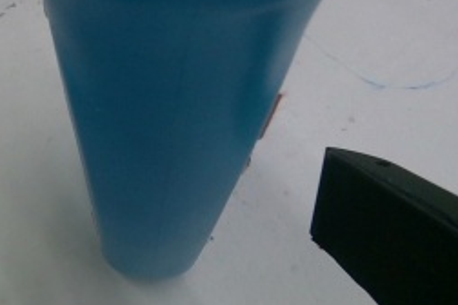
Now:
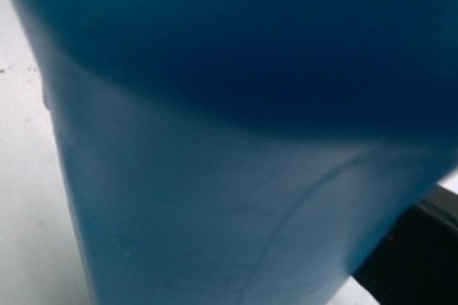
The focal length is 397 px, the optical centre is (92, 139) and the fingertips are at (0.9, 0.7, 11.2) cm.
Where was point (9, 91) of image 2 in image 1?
[20, 24]
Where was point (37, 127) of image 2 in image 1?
[45, 57]
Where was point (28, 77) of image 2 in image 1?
[37, 10]
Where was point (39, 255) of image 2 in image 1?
[48, 166]
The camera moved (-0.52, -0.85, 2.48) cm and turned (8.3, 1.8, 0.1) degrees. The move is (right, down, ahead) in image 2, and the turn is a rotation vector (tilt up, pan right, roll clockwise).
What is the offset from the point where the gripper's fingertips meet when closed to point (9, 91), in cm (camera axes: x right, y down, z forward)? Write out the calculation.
Match in image 1: (20, 24)
Lens distortion: small
With the camera's turn undone = (20, 24) rotated by (-8.3, -1.8, -0.1) degrees = (9, 84)
Shift in y = 84 - 91 = -7 px, too small to triangulate
Depth by eye ≈ 24.0 cm
Right of the camera = (x - centre x) × depth / focal length = (9 - 92) × 24.0 / 397 = -5.0 cm
Down from the camera = (y - centre y) × depth / focal length = (91 - 139) × 24.0 / 397 = -2.9 cm
Offset = (right, down, depth) - fingertips = (-5.0, -2.9, 24.0) - (0.9, 0.7, 11.2) = (-5.9, -3.6, 12.8) cm
Between the fingers? no
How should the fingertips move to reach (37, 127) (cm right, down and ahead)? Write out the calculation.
Match in image 1: (45, 57)
Lens distortion: small, but the shift is too small to rely on once the turn is undone
Depth by eye ≈ 22.1 cm
Right of the camera = (x - centre x) × depth / focal length = (37 - 92) × 22.1 / 397 = -3.1 cm
Down from the camera = (y - centre y) × depth / focal length = (127 - 139) × 22.1 / 397 = -0.7 cm
Offset = (right, down, depth) - fingertips = (-3.1, -0.7, 22.1) - (0.9, 0.7, 11.2) = (-4.0, -1.4, 10.9) cm
Between the fingers? no
